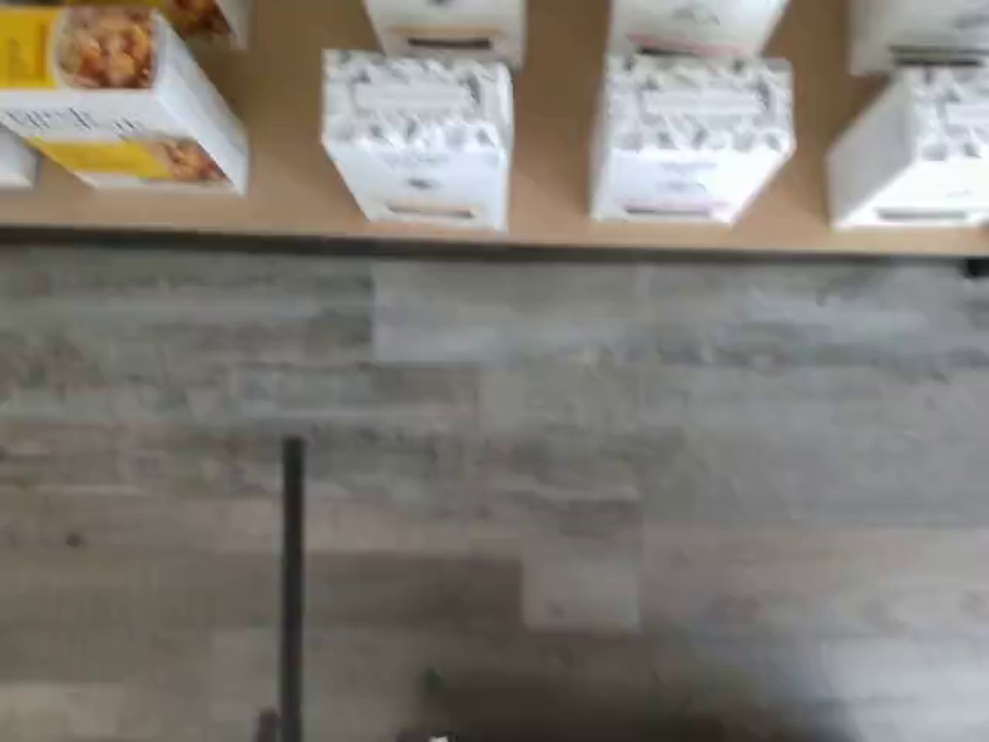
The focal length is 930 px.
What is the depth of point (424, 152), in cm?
62.9
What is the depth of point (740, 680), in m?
0.824
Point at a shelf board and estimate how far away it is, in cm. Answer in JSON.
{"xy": [300, 200], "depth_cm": 80.1}
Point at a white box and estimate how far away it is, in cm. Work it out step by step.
Location: (418, 130)
Edge pixels: (324, 133), (510, 147)
Size in pixels = √((510 - 324)² + (147 - 133)²) = 187 px
Real size ≈ 12.4 cm
Distance from the camera = focal length × real size / size in pixels = 930 × 12.4 / 187 = 61.7 cm
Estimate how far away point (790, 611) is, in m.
0.830
